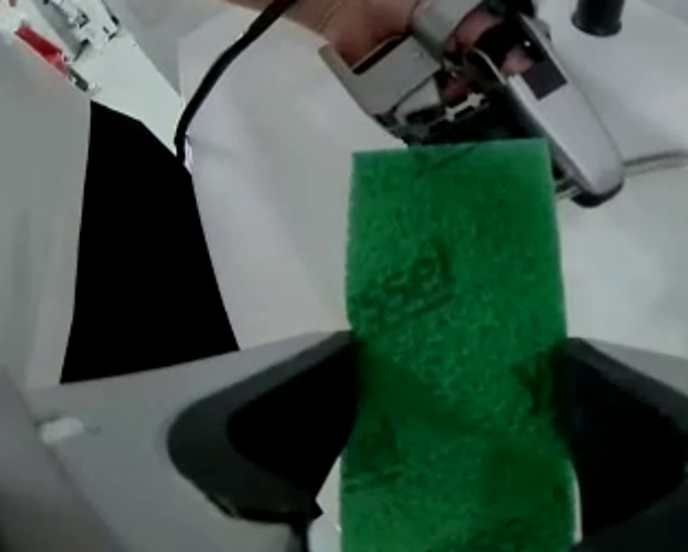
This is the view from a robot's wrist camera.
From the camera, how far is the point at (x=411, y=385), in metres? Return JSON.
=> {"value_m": 0.110}
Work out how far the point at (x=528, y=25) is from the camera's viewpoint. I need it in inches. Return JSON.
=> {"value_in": 4.3}
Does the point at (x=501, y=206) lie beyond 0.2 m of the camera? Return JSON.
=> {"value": false}
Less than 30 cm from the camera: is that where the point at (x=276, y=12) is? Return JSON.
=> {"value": true}
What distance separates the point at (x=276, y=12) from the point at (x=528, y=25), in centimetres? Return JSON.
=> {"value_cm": 13.9}
